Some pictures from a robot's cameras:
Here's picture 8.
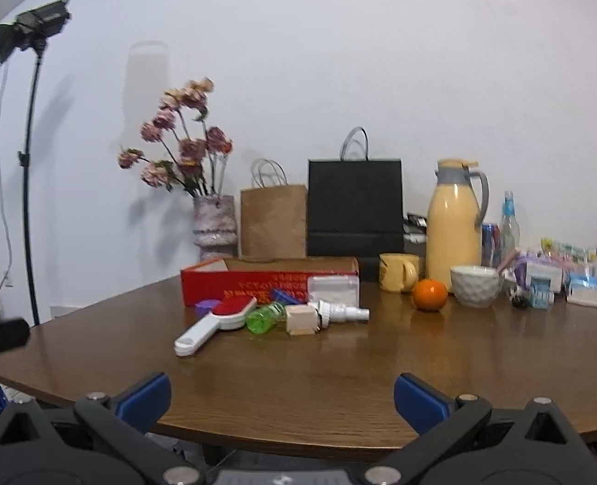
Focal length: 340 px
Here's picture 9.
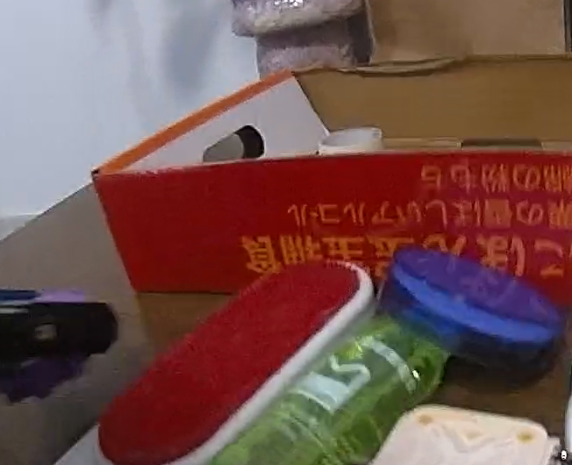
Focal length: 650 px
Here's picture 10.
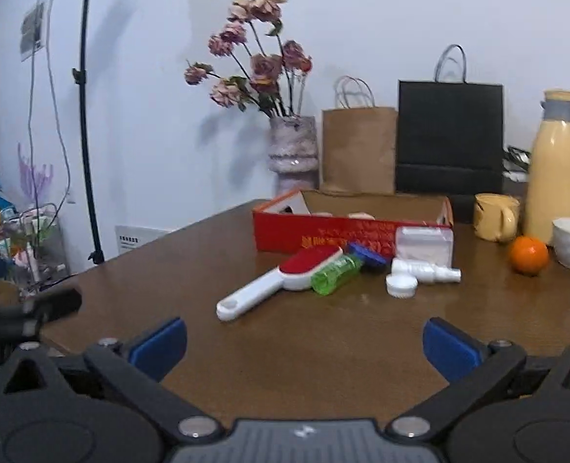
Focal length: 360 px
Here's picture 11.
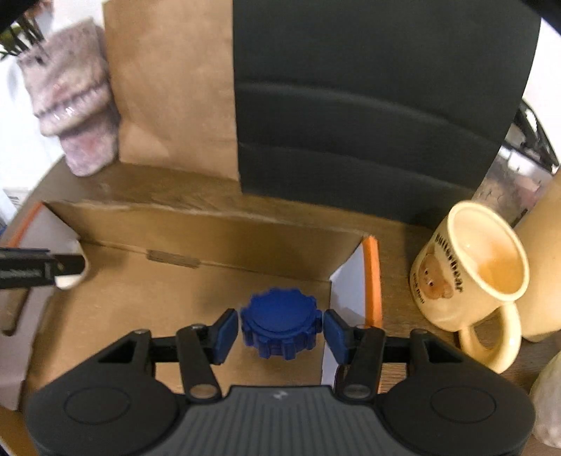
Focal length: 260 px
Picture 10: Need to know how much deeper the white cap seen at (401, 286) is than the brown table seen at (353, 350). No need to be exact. 0.10 metres
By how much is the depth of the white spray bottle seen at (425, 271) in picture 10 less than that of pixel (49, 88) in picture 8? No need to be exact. 0.73 metres
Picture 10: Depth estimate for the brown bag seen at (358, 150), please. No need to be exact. 0.88 metres
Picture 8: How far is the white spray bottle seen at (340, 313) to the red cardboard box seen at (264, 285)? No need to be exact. 0.15 metres
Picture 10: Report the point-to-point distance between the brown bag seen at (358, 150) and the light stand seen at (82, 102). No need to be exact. 0.82 metres
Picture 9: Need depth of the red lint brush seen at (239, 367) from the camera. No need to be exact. 0.21 metres
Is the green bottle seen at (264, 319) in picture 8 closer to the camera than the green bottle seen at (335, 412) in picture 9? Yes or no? no
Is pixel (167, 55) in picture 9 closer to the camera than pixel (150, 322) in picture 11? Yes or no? no
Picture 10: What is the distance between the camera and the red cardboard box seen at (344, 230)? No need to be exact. 0.56 metres
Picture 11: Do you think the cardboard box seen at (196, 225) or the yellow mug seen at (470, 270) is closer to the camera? the yellow mug
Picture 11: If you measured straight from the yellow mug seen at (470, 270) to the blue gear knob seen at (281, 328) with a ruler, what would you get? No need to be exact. 0.14 metres
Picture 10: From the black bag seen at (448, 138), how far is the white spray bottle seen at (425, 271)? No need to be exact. 0.42 metres
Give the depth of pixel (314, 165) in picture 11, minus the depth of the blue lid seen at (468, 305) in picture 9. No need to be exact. 0.05 metres
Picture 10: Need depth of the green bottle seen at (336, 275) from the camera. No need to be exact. 0.46 metres
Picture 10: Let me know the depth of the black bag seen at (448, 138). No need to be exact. 0.74 metres
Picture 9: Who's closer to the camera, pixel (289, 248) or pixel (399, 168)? pixel (399, 168)
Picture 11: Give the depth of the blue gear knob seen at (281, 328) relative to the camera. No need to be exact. 0.13 metres
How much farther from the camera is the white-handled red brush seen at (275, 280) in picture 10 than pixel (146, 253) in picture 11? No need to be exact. 0.23 metres
